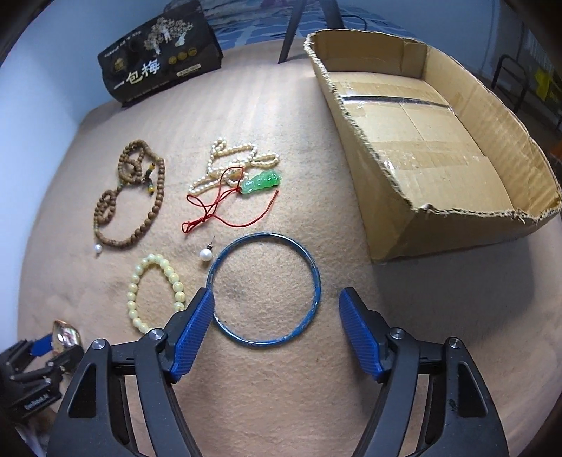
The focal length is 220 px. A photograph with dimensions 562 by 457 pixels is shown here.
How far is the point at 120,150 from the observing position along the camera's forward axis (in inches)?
9.20

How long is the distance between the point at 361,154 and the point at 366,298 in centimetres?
7.6

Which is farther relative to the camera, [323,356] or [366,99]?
[366,99]

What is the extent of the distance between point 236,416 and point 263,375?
0.113 feet

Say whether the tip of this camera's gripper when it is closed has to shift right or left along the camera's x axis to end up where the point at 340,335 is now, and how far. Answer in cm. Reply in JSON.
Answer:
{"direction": "right", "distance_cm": 3.4}

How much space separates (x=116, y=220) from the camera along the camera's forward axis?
0.570ft

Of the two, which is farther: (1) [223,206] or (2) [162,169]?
(2) [162,169]

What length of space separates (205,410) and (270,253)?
0.368ft

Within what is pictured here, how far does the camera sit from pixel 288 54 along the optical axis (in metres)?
0.27

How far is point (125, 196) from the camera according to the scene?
0.609ft

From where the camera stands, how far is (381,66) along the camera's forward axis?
191 millimetres

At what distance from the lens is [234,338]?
0.369 ft

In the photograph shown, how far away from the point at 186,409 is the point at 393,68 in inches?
15.89

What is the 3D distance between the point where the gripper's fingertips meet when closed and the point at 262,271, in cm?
1.7

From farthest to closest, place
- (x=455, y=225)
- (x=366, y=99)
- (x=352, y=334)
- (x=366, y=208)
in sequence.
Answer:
(x=366, y=99) > (x=366, y=208) > (x=352, y=334) > (x=455, y=225)

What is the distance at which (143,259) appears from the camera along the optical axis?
14.2 centimetres

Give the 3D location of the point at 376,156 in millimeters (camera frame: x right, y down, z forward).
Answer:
(35, -27, 68)

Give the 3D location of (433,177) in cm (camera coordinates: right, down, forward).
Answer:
(11.4, -4.1, 12.3)

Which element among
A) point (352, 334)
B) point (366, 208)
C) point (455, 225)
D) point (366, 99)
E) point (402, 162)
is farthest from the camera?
point (366, 99)

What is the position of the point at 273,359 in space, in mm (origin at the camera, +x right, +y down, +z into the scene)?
(-2, 70, 106)

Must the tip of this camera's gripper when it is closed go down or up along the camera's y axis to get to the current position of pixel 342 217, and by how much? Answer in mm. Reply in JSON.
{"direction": "up", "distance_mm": 47}

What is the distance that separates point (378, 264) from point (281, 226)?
0.212 feet

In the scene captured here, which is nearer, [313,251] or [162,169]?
[313,251]

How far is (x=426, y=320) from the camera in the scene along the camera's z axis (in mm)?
97

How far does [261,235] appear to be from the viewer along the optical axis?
0.447 feet

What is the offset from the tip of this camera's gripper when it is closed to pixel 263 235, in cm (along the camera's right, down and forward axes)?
(-1.0, -3.5, 0.7)

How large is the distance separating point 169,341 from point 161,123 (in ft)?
0.91
